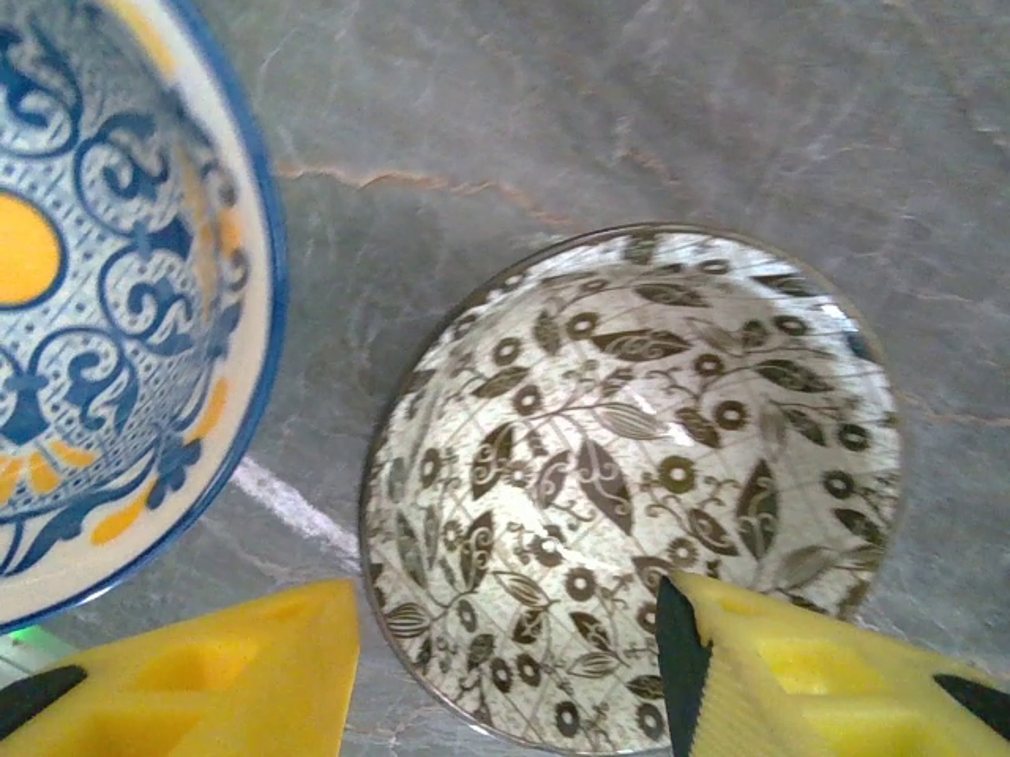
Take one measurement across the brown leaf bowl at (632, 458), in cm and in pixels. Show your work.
Real size ~ 11.3 cm
Edges: (390, 641), (858, 320)
Apparent size = sqrt((858 - 390)**2 + (641 - 320)**2) = 568 px
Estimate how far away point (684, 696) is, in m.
0.08
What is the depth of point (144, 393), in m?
0.13
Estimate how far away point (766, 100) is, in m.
0.17
